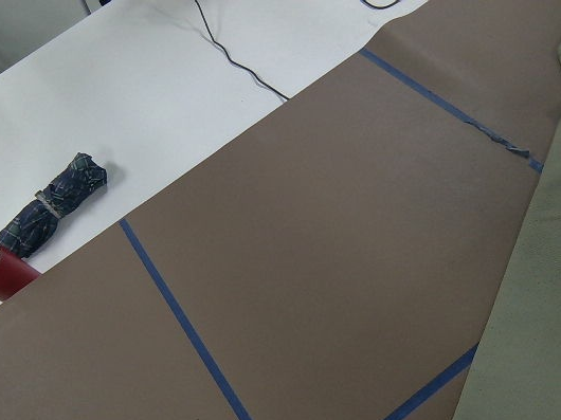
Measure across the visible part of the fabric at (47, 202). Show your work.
True size: about 5.3 cm
Edge pixels: (37, 192), (62, 217)
Size in the image = sqrt((62 - 37)^2 + (217 - 192)^2) = 35 px
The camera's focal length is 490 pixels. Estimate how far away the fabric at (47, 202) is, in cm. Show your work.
Depth = focal length * true size / size in the image = 490 * 5.3 / 35 = 74.2 cm
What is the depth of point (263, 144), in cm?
63.8
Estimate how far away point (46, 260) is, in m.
0.772
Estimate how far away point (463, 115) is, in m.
0.579
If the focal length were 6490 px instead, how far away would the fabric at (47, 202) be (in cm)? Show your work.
Depth = focal length * true size / size in the image = 6490 * 5.3 / 35 = 982.8 cm
